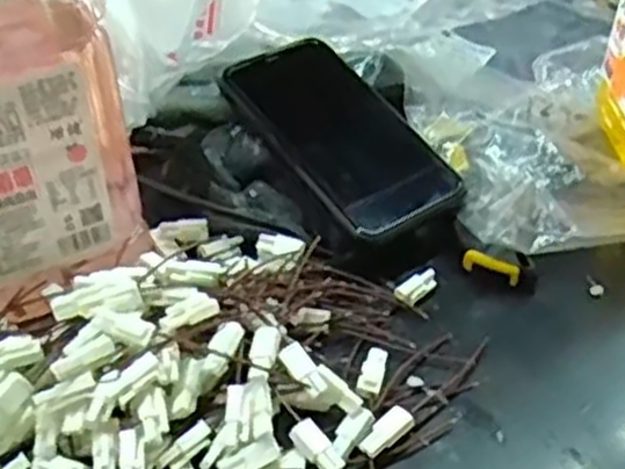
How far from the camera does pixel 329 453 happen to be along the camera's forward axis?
0.357 metres

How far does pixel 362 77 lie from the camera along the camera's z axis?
536 millimetres

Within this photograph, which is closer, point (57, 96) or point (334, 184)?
point (57, 96)

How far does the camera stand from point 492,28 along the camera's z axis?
66.6 cm

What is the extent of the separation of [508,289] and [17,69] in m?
0.263

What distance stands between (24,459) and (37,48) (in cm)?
17.9

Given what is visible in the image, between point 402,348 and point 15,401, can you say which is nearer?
point 15,401

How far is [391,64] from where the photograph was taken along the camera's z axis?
0.540 meters

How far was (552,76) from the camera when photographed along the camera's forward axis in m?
0.594

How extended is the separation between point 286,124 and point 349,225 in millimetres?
76

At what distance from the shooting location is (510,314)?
0.444 meters

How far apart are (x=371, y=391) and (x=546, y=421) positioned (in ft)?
0.268

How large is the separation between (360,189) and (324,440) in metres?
0.152

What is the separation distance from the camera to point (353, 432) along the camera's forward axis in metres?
0.371

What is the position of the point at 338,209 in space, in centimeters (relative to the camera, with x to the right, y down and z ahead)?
(1.4, -1.3, 45.7)

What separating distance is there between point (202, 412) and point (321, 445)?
0.055 metres

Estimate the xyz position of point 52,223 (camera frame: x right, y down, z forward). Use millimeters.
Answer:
(-121, -5, 405)

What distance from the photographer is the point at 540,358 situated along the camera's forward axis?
42.4cm

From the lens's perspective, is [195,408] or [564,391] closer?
[195,408]

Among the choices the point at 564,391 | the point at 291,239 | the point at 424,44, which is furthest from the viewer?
the point at 424,44

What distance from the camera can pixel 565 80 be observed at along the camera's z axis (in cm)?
58.9

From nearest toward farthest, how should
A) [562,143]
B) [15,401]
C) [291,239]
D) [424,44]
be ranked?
[15,401]
[291,239]
[562,143]
[424,44]

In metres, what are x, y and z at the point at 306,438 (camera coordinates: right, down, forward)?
(-0.002, 0.085, 0.360)
